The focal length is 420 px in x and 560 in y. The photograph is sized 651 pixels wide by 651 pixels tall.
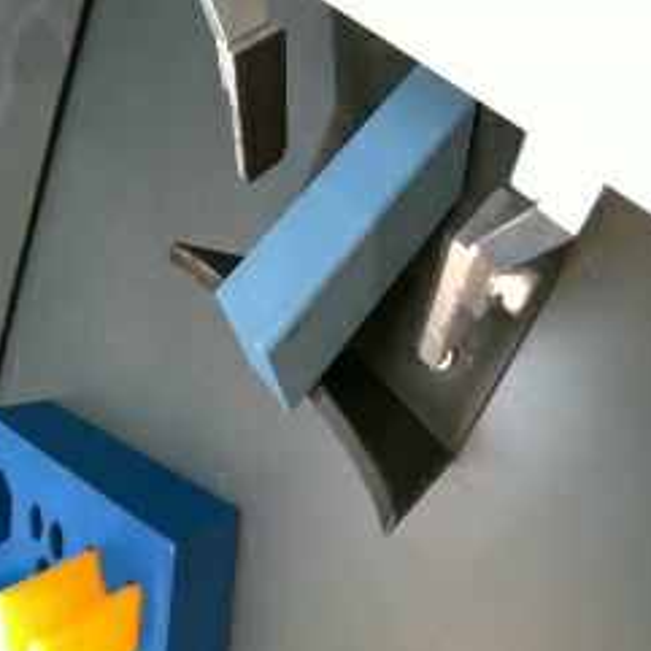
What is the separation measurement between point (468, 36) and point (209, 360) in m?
0.224

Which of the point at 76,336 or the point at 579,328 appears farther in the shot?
the point at 76,336

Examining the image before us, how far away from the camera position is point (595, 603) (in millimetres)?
163

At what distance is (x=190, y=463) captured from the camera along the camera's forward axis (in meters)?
0.274

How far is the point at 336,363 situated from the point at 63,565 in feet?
0.593

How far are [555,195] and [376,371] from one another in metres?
0.119

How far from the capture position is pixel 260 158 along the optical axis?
0.171 m

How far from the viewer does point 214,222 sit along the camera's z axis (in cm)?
26.4

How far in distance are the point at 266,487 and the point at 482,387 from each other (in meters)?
0.129

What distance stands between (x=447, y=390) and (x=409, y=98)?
9.1cm

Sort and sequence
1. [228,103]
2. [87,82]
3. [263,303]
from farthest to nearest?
[87,82], [228,103], [263,303]

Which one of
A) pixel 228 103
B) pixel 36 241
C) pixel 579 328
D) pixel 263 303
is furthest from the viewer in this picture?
pixel 36 241

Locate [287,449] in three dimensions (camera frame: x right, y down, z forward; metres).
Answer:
(-0.021, 0.052, 0.236)

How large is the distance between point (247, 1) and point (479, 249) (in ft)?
0.338

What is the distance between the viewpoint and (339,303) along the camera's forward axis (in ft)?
0.457

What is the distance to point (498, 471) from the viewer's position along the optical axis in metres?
0.181

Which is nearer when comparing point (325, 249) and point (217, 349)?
point (325, 249)

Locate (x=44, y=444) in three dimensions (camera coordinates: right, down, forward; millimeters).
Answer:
(-195, 62, 285)

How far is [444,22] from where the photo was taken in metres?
0.074

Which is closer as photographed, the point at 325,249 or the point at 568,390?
the point at 325,249

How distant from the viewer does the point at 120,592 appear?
219 mm

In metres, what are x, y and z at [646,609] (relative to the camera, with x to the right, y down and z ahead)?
(0.116, 0.077, 0.156)

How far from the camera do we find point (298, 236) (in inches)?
5.29
